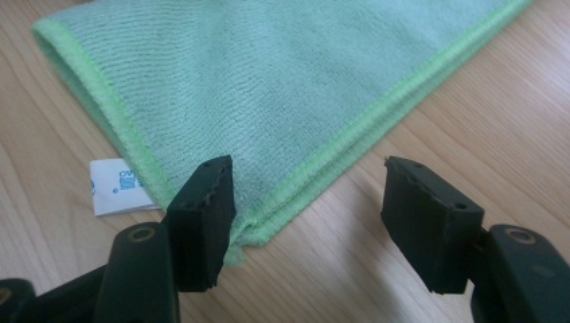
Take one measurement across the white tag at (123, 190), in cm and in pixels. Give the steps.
Physical span ≈ 1.9 cm
Edges: (120, 159), (126, 210)
Apparent span = √((126 - 120)² + (210 - 159)²) = 51 px
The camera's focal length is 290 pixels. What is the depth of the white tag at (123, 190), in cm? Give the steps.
Distance = focal length · physical span / apparent span = 290 · 1.9 / 51 = 10.8 cm
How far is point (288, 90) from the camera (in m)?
0.116
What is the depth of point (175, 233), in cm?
6.6
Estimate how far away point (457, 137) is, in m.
0.126
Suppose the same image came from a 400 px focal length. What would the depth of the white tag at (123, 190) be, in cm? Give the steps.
Distance = focal length · physical span / apparent span = 400 · 1.9 / 51 = 14.9 cm
